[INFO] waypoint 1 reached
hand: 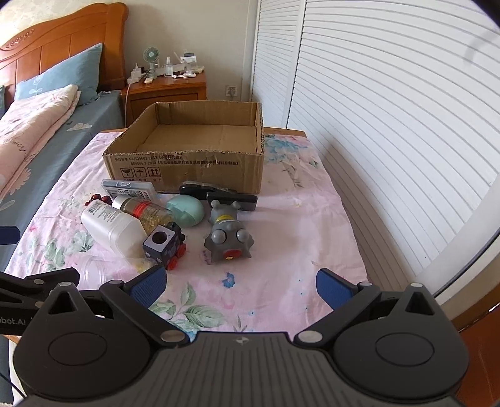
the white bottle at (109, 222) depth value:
23.5 cm.
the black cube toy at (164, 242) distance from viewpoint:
23.9 cm.
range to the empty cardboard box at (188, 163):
32.2 cm.
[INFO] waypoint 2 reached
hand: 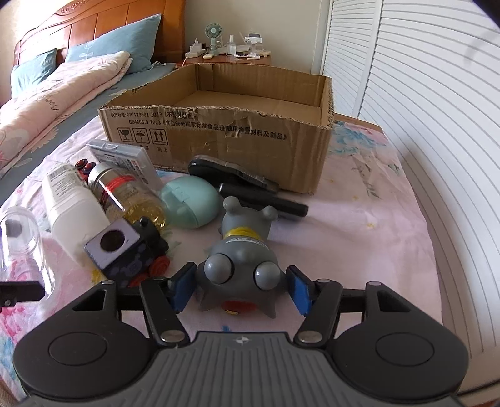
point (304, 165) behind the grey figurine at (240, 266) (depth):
7.8 cm.
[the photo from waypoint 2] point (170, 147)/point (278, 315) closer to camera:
Point (278, 315).
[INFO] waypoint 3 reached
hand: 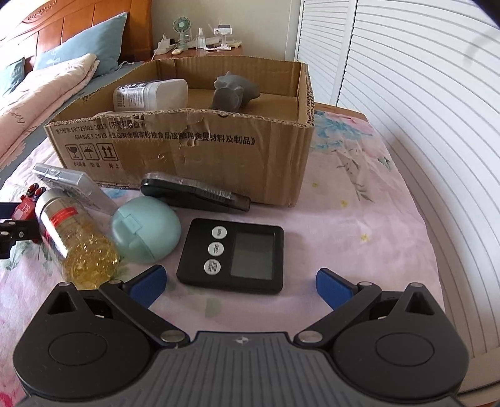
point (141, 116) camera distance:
14.3 cm.
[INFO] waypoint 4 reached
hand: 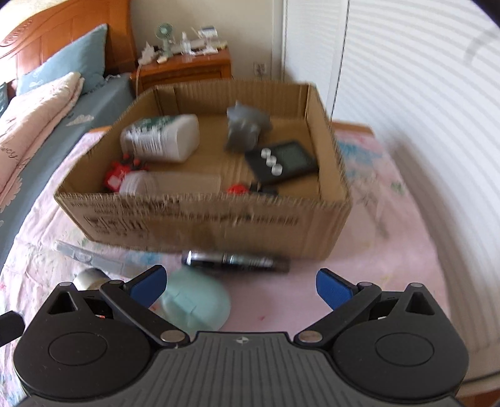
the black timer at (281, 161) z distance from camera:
24.1 cm.
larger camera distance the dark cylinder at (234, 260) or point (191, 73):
Point (191, 73).
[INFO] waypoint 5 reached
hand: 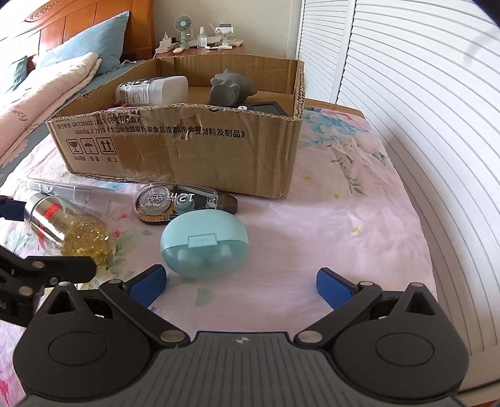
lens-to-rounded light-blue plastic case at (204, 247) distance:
14.1 cm.
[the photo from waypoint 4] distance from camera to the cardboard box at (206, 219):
16.1 cm.
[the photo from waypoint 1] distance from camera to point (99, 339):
4.8 cm.
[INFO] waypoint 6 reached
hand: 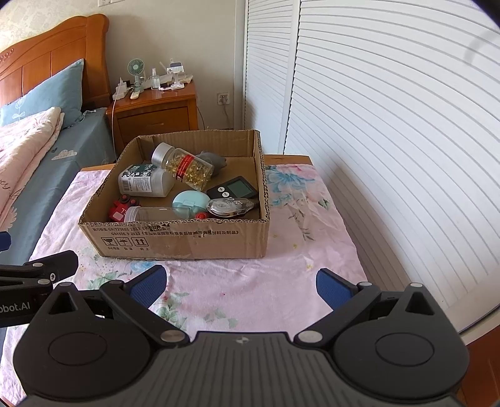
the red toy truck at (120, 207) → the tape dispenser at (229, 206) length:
16.8 cm.
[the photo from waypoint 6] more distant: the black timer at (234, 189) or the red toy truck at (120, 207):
The black timer.
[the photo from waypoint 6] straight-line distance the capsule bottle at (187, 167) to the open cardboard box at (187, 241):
11.2 cm.
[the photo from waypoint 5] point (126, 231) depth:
17.2 cm.
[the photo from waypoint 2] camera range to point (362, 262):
17.0 cm.
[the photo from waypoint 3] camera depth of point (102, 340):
4.8 cm.
